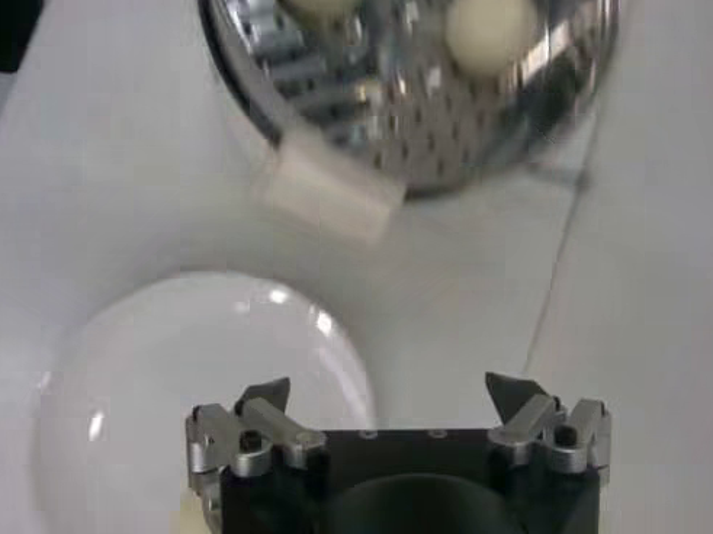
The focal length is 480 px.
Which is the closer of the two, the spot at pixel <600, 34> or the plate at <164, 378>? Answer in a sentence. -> Between the plate at <164, 378> and the spot at pixel <600, 34>, the nearer to the camera turns out to be the spot at pixel <600, 34>.
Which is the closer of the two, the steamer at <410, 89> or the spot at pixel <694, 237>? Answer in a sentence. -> Between the spot at pixel <694, 237> and the steamer at <410, 89>, the nearer to the camera turns out to be the steamer at <410, 89>.
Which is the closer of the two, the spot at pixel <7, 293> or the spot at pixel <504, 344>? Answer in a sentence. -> Between the spot at pixel <504, 344> and the spot at pixel <7, 293>, the nearer to the camera turns out to be the spot at pixel <7, 293>.
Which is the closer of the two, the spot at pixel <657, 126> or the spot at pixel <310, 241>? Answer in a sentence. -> Between the spot at pixel <310, 241> and the spot at pixel <657, 126>, the nearer to the camera turns out to be the spot at pixel <310, 241>.
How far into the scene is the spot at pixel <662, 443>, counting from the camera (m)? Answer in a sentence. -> The depth at the spot at pixel <662, 443> is 0.607 m.
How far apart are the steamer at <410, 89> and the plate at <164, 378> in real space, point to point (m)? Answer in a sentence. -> The estimated distance from the plate at <164, 378> to the steamer at <410, 89> is 0.341 m.
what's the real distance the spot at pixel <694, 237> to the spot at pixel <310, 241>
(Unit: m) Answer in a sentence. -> The spot at pixel <694, 237> and the spot at pixel <310, 241> are 0.521 m apart.
